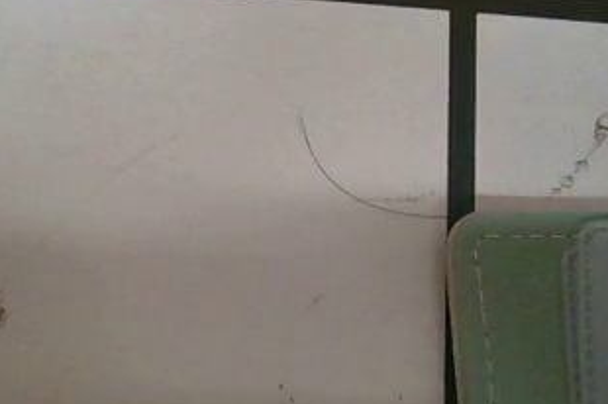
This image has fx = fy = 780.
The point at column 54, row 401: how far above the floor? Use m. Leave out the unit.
0.000
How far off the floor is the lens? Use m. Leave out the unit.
0.102
